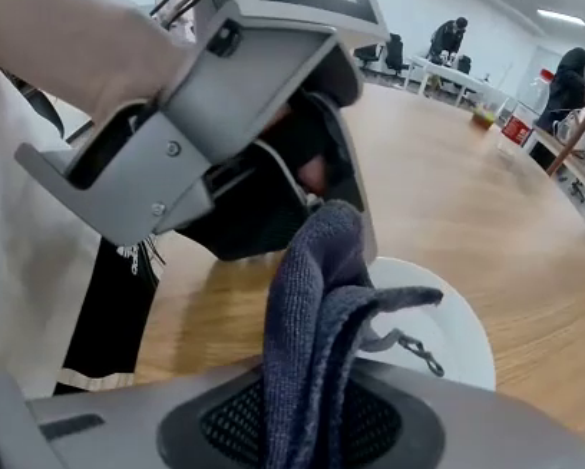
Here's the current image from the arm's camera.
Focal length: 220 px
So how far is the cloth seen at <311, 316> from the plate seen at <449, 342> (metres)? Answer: 0.131
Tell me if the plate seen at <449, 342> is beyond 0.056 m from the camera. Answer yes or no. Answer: yes
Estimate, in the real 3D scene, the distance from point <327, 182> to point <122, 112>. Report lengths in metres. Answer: 0.107
